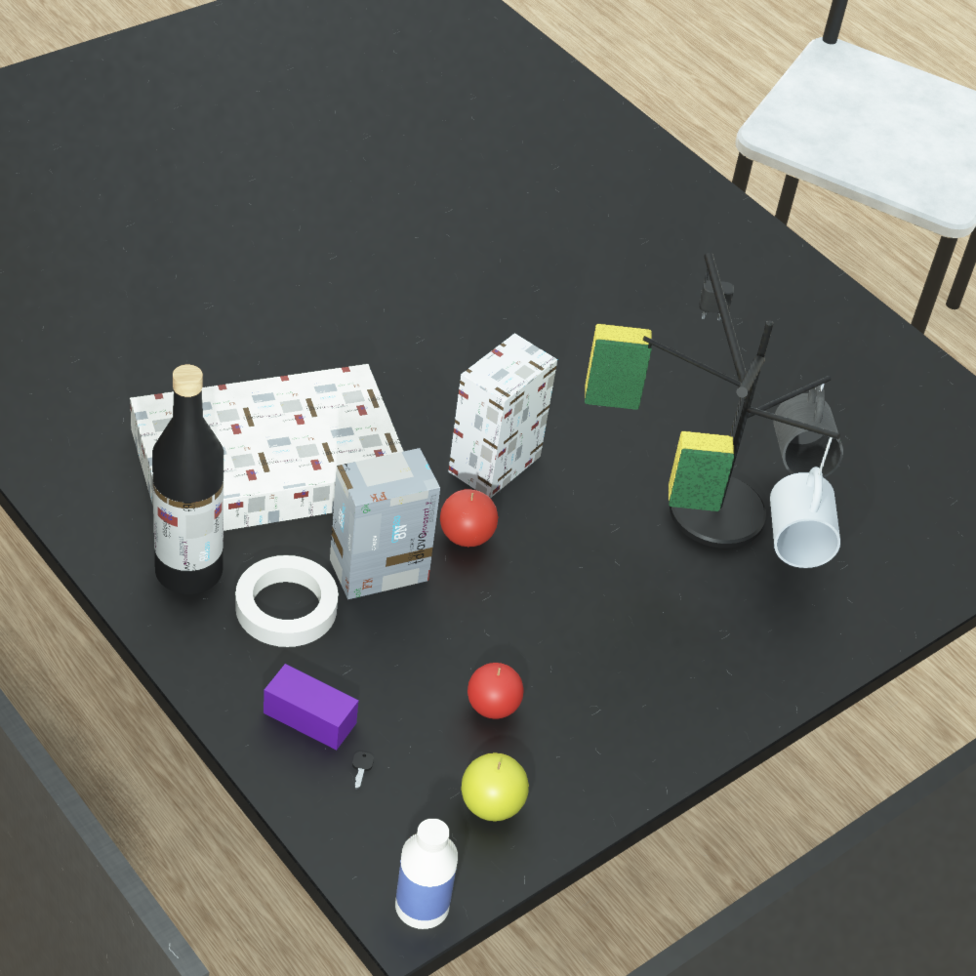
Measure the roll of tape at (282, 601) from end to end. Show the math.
True size ≈ 11.2 cm
Endpoints: (235, 601), (337, 601)
Size in the image = 337 - 235 = 102 px
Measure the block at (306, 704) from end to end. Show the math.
True size ≈ 10.0 cm
Endpoints: (268, 685), (352, 727)
Size in the image = sqrt((352 - 268)^2 + (727 - 685)^2) = 94 px
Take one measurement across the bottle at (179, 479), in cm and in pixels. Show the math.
True size ≈ 7.4 cm
Endpoints: (152, 479), (223, 479)
Size in the image = 223 - 152 = 71 px
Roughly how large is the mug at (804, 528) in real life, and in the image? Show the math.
True size ≈ 10.8 cm
Endpoints: (798, 474), (810, 567)
Size in the image = sqrt((810 - 798)^2 + (567 - 474)^2) = 94 px
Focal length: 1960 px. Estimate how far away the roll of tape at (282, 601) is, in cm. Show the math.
Depth = focal length * true size / size in the image = 1960 * 11.2 / 102 = 215.2 cm
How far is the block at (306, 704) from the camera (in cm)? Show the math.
Depth = focal length * true size / size in the image = 1960 * 10.0 / 94 = 208.5 cm
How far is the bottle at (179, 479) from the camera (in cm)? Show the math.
Depth = focal length * true size / size in the image = 1960 * 7.4 / 71 = 204.3 cm
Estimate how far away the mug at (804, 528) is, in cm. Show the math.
Depth = focal length * true size / size in the image = 1960 * 10.8 / 94 = 225.2 cm
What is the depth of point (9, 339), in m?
2.444
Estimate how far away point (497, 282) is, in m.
2.619
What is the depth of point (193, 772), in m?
2.922
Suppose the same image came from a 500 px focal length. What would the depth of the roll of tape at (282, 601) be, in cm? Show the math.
Depth = focal length * true size / size in the image = 500 * 11.2 / 102 = 54.9 cm
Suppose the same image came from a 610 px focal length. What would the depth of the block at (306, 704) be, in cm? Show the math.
Depth = focal length * true size / size in the image = 610 * 10.0 / 94 = 64.9 cm
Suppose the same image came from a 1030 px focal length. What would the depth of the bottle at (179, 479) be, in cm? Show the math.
Depth = focal length * true size / size in the image = 1030 * 7.4 / 71 = 107.4 cm
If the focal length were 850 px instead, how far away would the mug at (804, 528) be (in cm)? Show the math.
Depth = focal length * true size / size in the image = 850 * 10.8 / 94 = 97.7 cm
